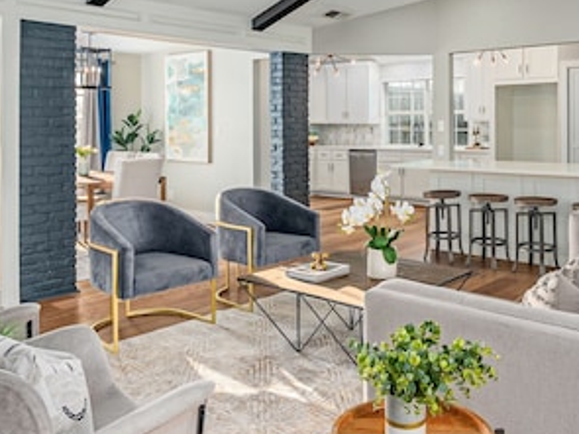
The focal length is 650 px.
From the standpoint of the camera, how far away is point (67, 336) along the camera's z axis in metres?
2.32

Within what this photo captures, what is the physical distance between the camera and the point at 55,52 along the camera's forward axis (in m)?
5.04

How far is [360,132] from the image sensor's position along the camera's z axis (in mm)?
11759

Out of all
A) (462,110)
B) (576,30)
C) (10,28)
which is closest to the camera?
(10,28)

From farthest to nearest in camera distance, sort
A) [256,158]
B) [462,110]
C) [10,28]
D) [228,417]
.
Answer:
[462,110] > [256,158] > [10,28] > [228,417]

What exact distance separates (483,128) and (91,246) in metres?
7.34

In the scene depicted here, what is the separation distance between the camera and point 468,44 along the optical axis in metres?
6.94

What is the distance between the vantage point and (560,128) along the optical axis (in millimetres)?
8043

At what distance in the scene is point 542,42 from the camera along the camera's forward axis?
6.33 meters

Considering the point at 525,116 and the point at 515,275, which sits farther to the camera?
the point at 525,116

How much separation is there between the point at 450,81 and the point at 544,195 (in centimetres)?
209

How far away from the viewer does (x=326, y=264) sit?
393cm

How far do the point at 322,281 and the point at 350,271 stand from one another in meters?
0.27

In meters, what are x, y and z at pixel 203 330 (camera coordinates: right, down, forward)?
(-0.55, 0.73, 4.34)

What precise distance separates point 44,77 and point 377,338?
3.89 m

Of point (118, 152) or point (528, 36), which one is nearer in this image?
point (528, 36)

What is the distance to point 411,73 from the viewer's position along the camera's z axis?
11.0 metres

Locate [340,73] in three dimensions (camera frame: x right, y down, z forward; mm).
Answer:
(935, -2599, 11458)

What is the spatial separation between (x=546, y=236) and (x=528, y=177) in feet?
1.95

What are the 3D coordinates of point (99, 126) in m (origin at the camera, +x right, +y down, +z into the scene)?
(-2.73, -1.33, 9.54)

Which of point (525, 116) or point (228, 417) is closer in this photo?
point (228, 417)

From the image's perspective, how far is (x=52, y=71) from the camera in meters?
5.04

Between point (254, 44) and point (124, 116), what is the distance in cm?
388
